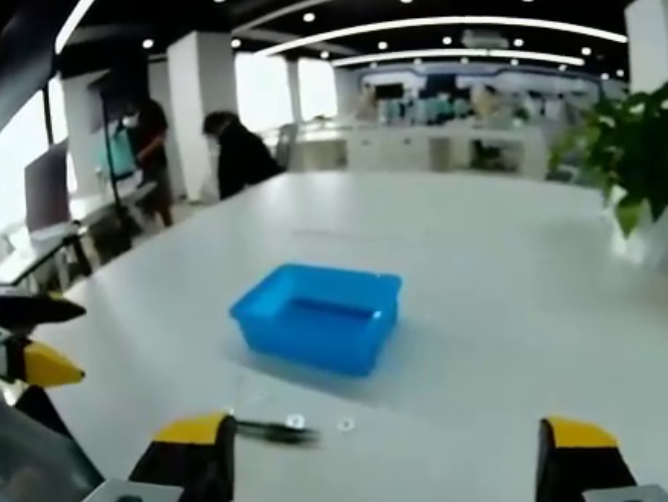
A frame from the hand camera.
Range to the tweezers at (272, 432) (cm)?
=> 25.6 centimetres
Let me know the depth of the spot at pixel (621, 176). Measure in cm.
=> 34.9 centimetres
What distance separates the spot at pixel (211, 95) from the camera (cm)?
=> 337.9 centimetres
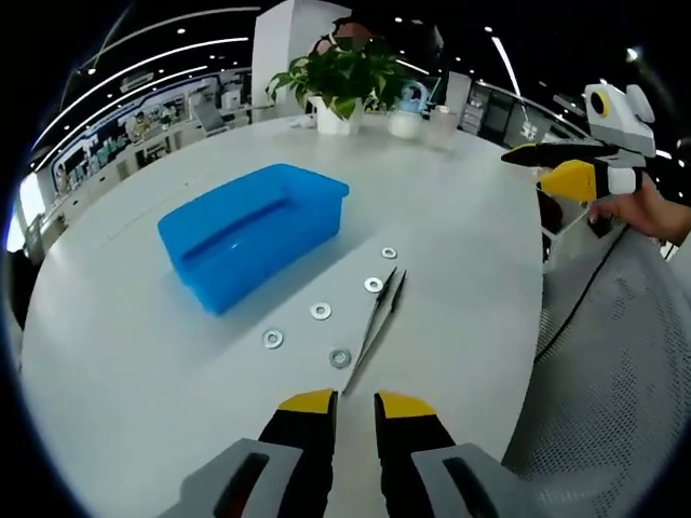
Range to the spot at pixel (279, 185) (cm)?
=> 26.1 centimetres
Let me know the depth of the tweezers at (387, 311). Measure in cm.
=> 18.4 centimetres
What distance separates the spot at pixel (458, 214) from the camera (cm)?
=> 30.9 centimetres
